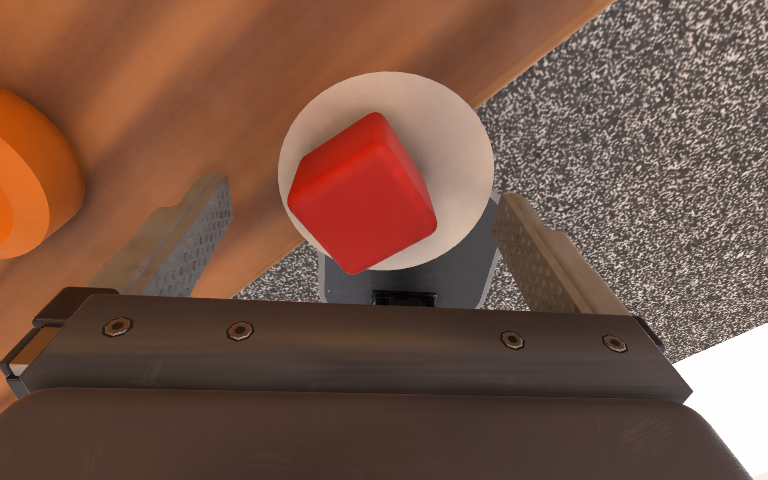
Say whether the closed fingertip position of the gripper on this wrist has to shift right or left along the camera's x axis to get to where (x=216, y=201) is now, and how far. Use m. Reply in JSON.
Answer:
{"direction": "left", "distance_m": 0.054}

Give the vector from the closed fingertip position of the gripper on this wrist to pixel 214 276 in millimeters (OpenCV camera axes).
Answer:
(-83, 34, 43)

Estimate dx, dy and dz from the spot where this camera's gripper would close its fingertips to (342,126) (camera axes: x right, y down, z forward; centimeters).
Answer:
(-1.1, -3.3, 0.1)

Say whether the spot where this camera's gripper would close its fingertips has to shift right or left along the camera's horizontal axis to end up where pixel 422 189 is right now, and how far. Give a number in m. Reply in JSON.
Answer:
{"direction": "right", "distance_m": 0.022}

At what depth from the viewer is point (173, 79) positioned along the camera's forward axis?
0.496 feet

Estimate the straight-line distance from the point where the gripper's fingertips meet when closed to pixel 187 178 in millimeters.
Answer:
83

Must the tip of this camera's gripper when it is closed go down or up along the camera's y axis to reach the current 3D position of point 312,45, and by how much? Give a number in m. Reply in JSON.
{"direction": "up", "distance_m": 0.059}

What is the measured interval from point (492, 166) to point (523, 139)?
3.377 feet

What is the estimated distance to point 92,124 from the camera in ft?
0.522

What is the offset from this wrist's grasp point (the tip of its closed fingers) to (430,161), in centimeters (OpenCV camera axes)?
(2.8, -2.1, 1.2)

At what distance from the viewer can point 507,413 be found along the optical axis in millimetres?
60

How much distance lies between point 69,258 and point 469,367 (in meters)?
0.216

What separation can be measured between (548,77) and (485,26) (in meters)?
1.020

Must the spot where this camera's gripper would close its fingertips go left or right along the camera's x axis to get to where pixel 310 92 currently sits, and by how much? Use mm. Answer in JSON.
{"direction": "left", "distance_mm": 23}

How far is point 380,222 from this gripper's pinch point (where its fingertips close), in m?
0.024

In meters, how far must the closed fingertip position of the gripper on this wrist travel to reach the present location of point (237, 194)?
0.063

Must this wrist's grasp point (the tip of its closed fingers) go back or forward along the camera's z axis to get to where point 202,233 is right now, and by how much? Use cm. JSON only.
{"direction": "back", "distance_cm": 3.4}

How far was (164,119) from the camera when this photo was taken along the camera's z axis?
0.159 m

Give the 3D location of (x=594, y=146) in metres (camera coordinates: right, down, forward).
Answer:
(0.616, -0.274, 1.134)

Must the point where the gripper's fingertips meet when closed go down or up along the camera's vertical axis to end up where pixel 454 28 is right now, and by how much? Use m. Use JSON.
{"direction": "up", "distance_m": 0.065}
